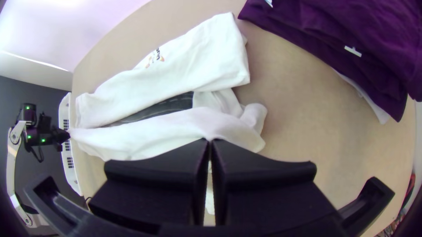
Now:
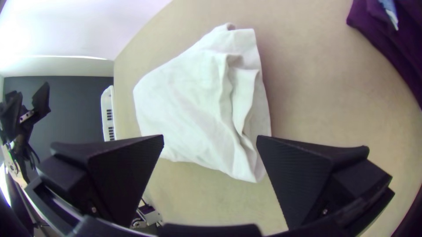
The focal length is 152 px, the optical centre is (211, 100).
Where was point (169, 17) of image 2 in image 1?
[122, 30]
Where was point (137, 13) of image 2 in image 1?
[98, 26]
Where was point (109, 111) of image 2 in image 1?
[65, 121]
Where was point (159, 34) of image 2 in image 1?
[113, 43]
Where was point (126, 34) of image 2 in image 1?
[87, 46]
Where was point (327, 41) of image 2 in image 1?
hidden
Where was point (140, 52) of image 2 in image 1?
[96, 59]
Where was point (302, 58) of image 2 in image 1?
hidden
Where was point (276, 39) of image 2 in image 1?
hidden
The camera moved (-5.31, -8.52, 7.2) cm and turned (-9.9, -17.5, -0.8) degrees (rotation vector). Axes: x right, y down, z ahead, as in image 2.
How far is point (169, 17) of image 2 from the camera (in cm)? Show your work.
In image 1: (122, 30)
Lens distortion: too large to triangulate
Estimated depth ≈ 33.1 cm
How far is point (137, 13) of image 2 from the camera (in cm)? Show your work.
In image 1: (98, 26)
Lens distortion: too large to triangulate
Estimated depth ≈ 49.7 cm
